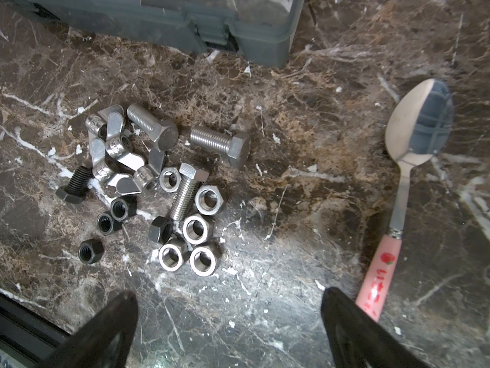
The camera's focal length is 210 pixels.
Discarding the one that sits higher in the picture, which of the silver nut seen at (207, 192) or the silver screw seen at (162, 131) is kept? the silver nut
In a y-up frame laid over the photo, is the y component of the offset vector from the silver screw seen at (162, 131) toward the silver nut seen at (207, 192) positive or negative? negative
